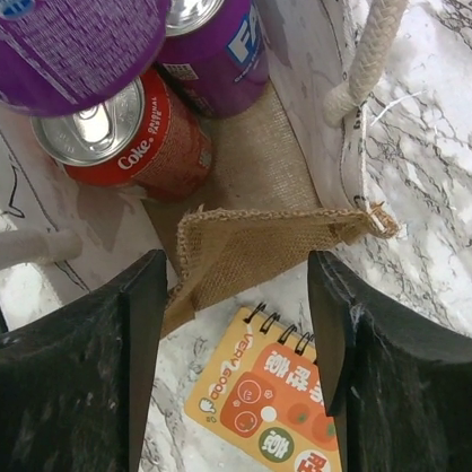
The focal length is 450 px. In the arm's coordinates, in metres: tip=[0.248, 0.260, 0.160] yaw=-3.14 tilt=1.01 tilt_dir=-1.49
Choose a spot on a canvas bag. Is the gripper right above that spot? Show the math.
Canvas bag: pixel (290, 192)
Going straight down, the gripper lands at: (271, 258)
Error right in the image ≈ 0.013 m
Error up in the image ≈ 0.044 m
Image right, in the arm's axes = (cos(yaw), sin(yaw)) = (cos(-3.14), sin(-3.14)) = (-1.000, -0.002)
Image up, in the arm's axes = (-sin(yaw), cos(yaw)) = (0.002, -1.000)
Move = error right · image right + error up · image up = 0.013 · (-1.000, -0.002) + 0.044 · (0.002, -1.000) = (-0.013, -0.044) m
Target = tip + move = (0.248, 0.260) + (-0.013, -0.044) = (0.235, 0.216) m
Distance to move = √((-0.013)² + (-0.044)²) = 0.046 m
Lined up (within 0.02 m)? 0.046 ≥ 0.02, so no
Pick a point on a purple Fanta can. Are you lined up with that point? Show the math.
Purple Fanta can: pixel (49, 15)
Going straight down, the gripper lands at: (271, 258)
Error right in the image ≈ -0.033 m
Error up in the image ≈ 0.054 m
Image right, in the arm's axes = (cos(yaw), sin(yaw)) = (cos(-3.14), sin(-3.14)) = (-1.000, -0.002)
Image up, in the arm's axes = (-sin(yaw), cos(yaw)) = (0.002, -1.000)
Move = error right · image right + error up · image up = -0.033 · (-1.000, -0.002) + 0.054 · (0.002, -1.000) = (0.033, -0.054) m
Target = tip + move = (0.248, 0.260) + (0.033, -0.054) = (0.281, 0.206) m
Distance to move = √(0.033² + (-0.054)²) = 0.063 m
Lined up (within 0.02 m)? 0.063 ≥ 0.02, so no
